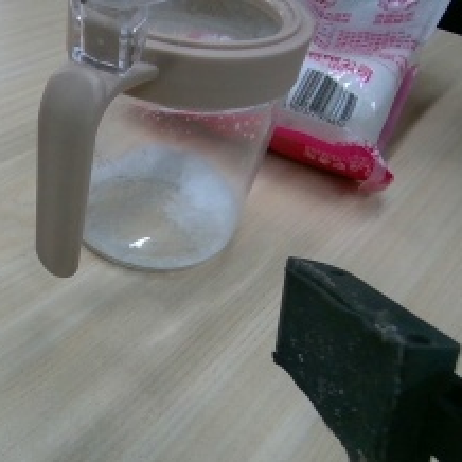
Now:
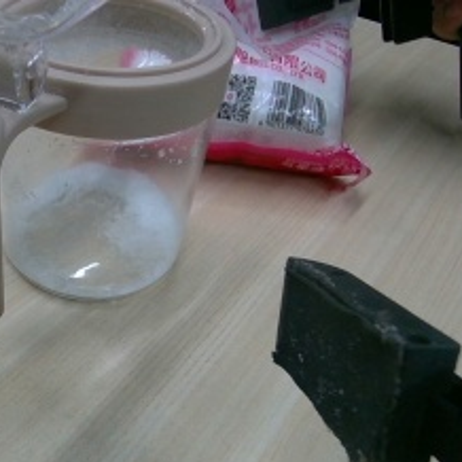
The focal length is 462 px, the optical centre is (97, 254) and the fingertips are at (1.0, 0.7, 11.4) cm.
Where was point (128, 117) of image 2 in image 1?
[212, 87]
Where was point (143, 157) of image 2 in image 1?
[218, 131]
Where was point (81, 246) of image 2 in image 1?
[141, 220]
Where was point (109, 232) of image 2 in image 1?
[167, 208]
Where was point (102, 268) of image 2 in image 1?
[161, 240]
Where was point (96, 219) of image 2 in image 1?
[155, 196]
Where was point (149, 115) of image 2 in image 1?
[231, 86]
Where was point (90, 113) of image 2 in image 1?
[178, 81]
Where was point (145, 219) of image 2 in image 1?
[200, 199]
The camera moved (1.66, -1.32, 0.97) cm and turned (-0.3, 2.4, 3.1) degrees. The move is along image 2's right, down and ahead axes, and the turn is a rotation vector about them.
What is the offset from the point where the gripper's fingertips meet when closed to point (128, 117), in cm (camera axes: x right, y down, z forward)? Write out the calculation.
In image 1: (212, 87)
Lens distortion: small
Without the rotation = (212, 87) rotated by (0.3, -2.4, -3.1) degrees = (183, 80)
Disparity in x = 183 - 128 = 55 px
Pixels from centre = 183 - 97 = 86 px
Depth = (focal length · move right - pixels from centre · move ahead) / disparity = (462 · 1.66 - 86 · 0.97) / 55 = (766.92 - 83.42) / 55 = 683.5 / 55 = 12.4 cm
Right of the camera = (x - centre x) · depth / focal length = (128 - 97) · 12.4 / 462 = 0.8 cm
Down from the camera = (y - centre y) · depth / focal length = (117 - 254) · 12.4 / 462 = -3.7 cm
Offset = (right, down, depth) - fingertips = (0.8, -3.7, 12.4) - (1.0, 0.7, 11.4) = (-0.2, -4.4, 1.0) cm
Between the fingers? no
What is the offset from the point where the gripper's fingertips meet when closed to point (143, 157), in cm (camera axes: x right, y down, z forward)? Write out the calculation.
In image 1: (218, 131)
Lens distortion: small
Without the rotation = (218, 131) rotated by (0.3, -2.4, -3.1) degrees = (191, 124)
Disparity in x = 191 - 143 = 48 px
Pixels from centre = 191 - 97 = 94 px
Depth = (focal length · move right - pixels from centre · move ahead) / disparity = (462 · 1.66 - 94 · 0.97) / 48 = (766.92 - 91.18) / 48 = 675.74 / 48 = 14.1 cm
Right of the camera = (x - centre x) · depth / focal length = (143 - 97) · 14.1 / 462 = 1.4 cm
Down from the camera = (y - centre y) · depth / focal length = (157 - 254) · 14.1 / 462 = -3.0 cm
Offset = (right, down, depth) - fingertips = (1.4, -3.0, 14.1) - (1.0, 0.7, 11.4) = (0.4, -3.7, 2.7) cm
Between the fingers? no
